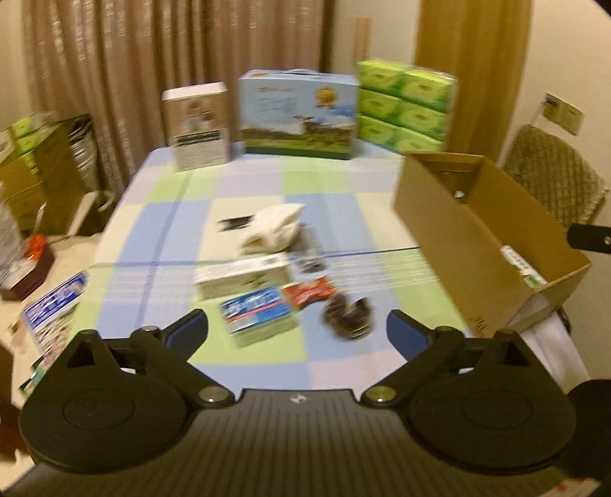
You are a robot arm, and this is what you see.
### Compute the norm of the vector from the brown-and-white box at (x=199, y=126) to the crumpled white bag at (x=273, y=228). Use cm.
Roughly 34.2 cm

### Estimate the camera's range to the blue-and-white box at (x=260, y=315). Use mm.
Roughly 332 mm

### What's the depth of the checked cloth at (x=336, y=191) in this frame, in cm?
Roughly 59.7 cm

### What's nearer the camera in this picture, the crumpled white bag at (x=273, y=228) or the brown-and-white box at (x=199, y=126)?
The crumpled white bag

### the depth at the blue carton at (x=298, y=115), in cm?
Roughly 63.6 cm

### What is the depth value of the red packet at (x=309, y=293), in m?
Roughly 0.382 m

